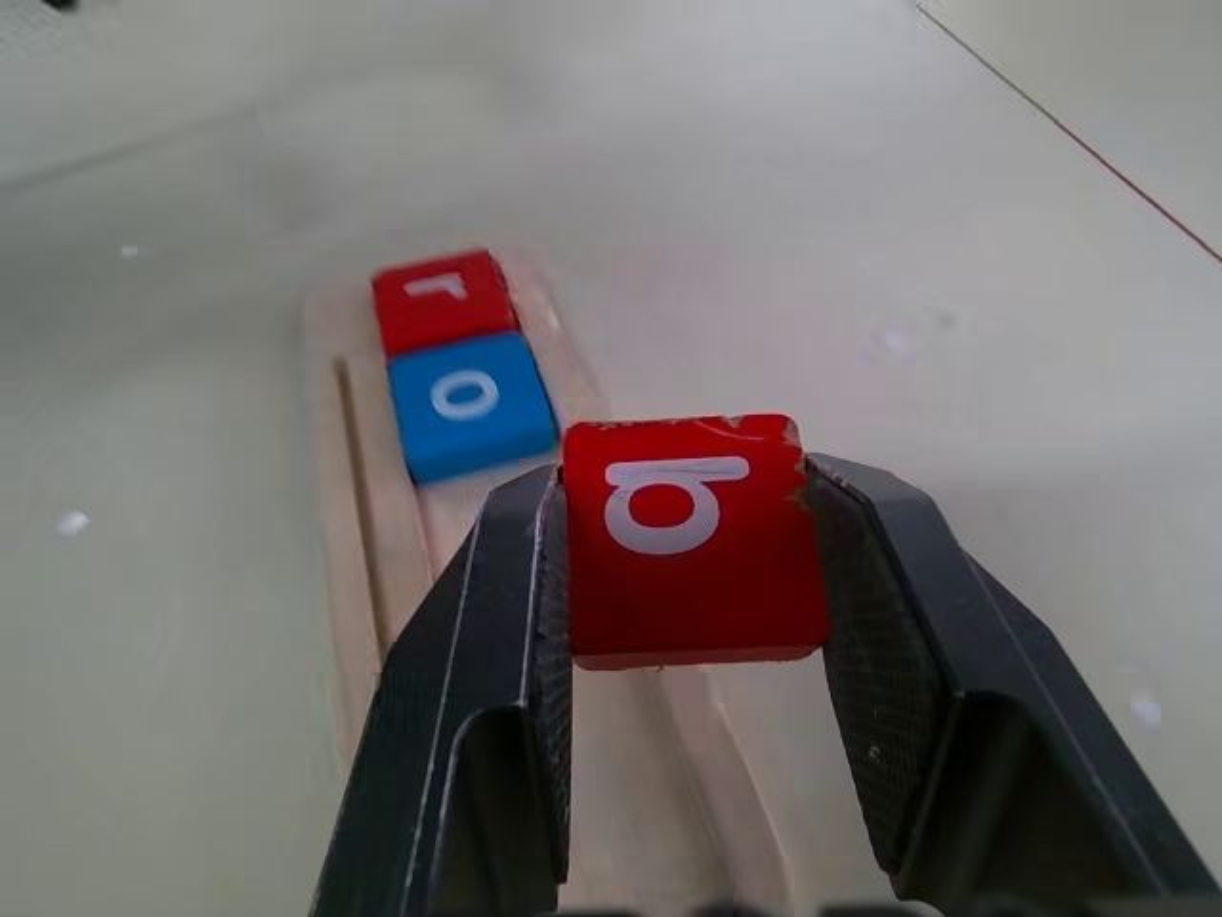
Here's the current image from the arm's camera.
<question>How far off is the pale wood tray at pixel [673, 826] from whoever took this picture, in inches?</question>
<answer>Around 4.6 in.</answer>
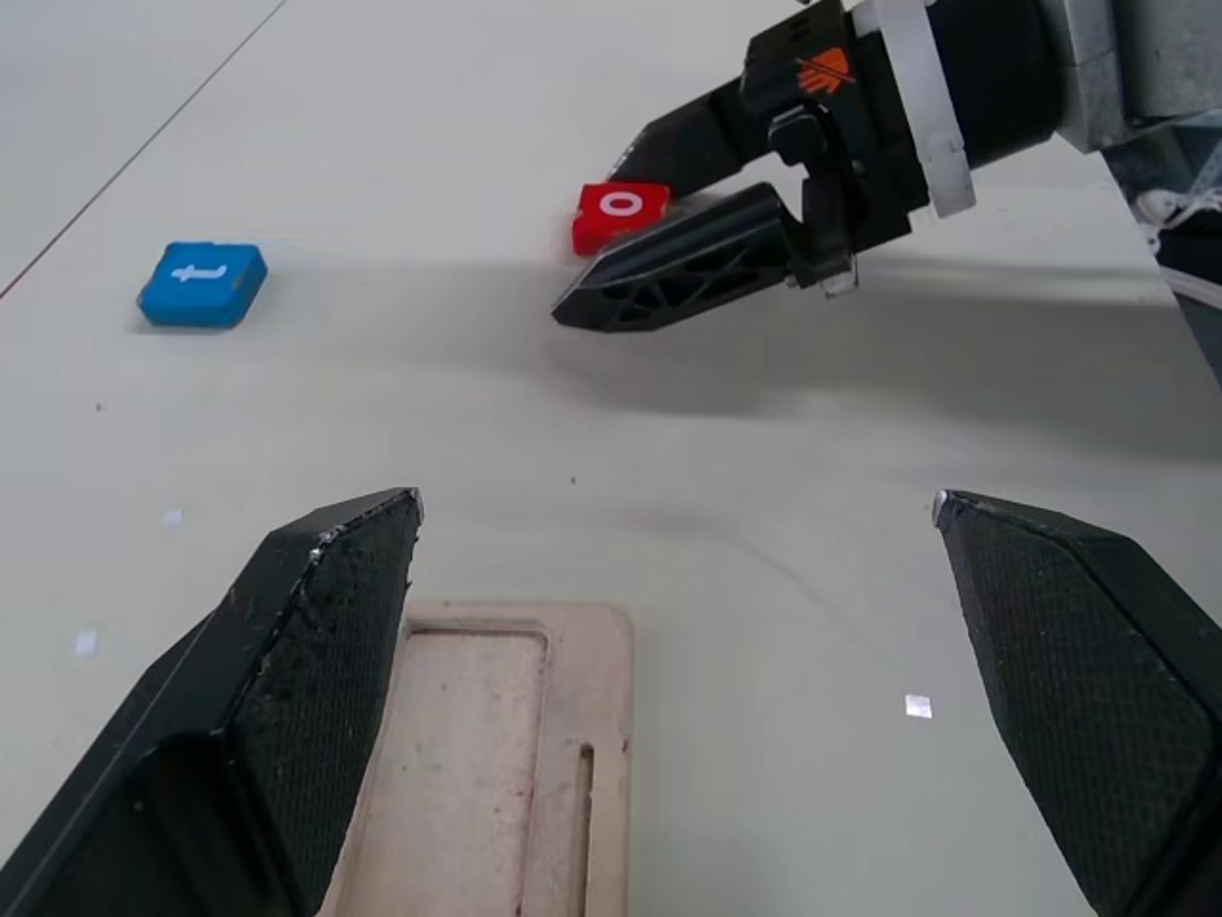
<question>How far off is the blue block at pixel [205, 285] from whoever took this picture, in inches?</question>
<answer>Around 9.4 in.</answer>
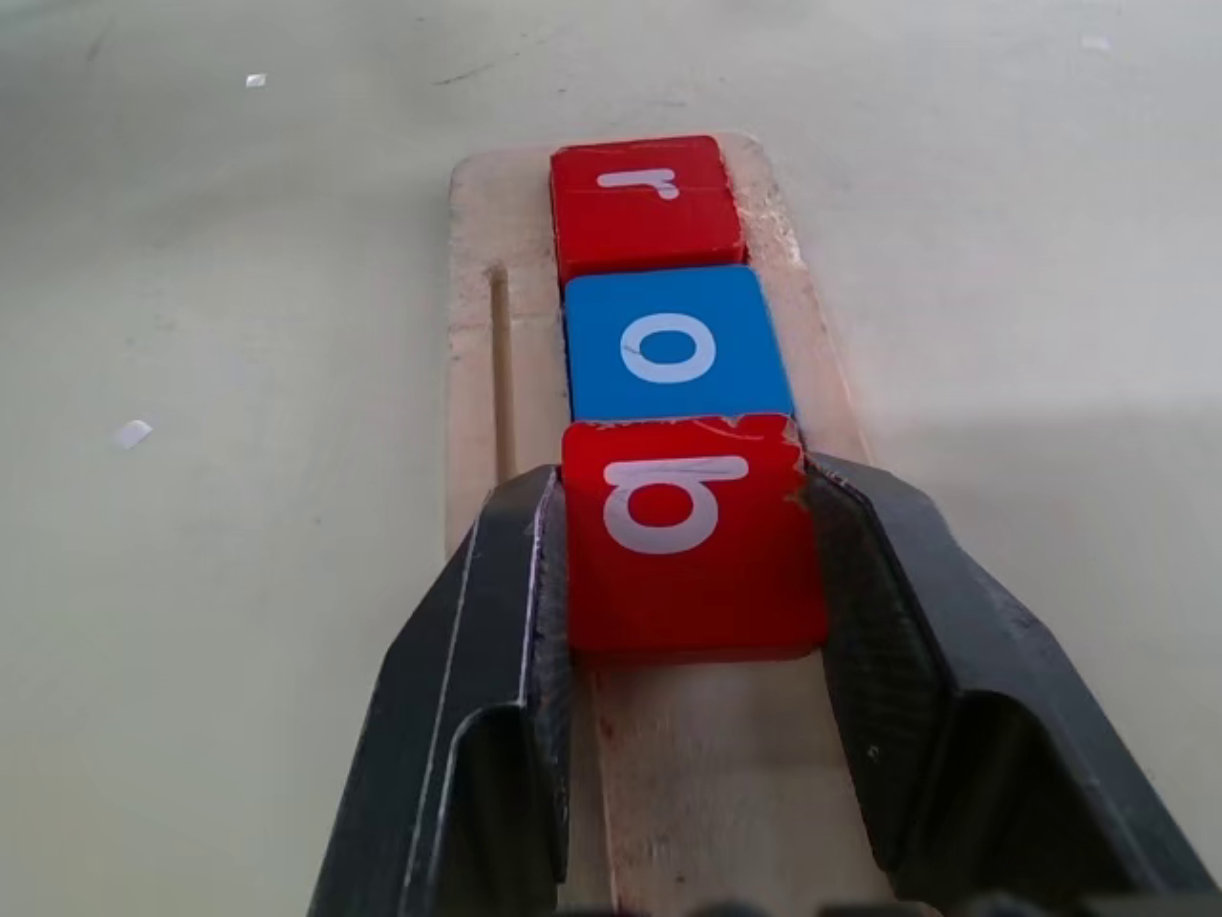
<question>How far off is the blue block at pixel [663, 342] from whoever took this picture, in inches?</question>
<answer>Around 4.3 in.</answer>
